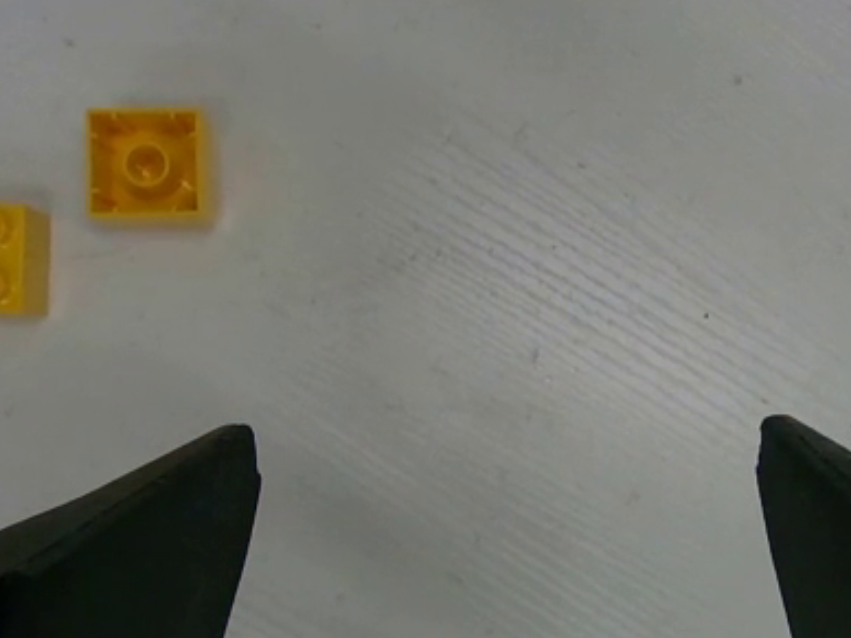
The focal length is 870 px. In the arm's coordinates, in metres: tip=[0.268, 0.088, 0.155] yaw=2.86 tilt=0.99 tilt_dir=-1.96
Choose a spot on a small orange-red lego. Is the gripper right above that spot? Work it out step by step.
Small orange-red lego: pixel (150, 156)
Where the gripper would land: (454, 434)
Offset right in the picture ≈ -0.092 m
Offset up in the picture ≈ 0.083 m
Picture right, in the arm's axes = (cos(yaw), sin(yaw)) = (cos(2.86), sin(2.86)) = (-0.961, 0.278)
Picture up, in the arm's axes = (-sin(yaw), cos(yaw)) = (-0.278, -0.961)
Move = offset right × picture right + offset up × picture up = -0.092 × (-0.961, 0.278) + 0.083 × (-0.278, -0.961) = (0.065, -0.105) m
Target = tip + move = (0.268, 0.088) + (0.065, -0.105) = (0.333, -0.017) m
Length of the move = √(0.065² + (-0.105)²) = 0.123 m
Lined up (within 0.02 m)? 0.123 ≥ 0.02, so no
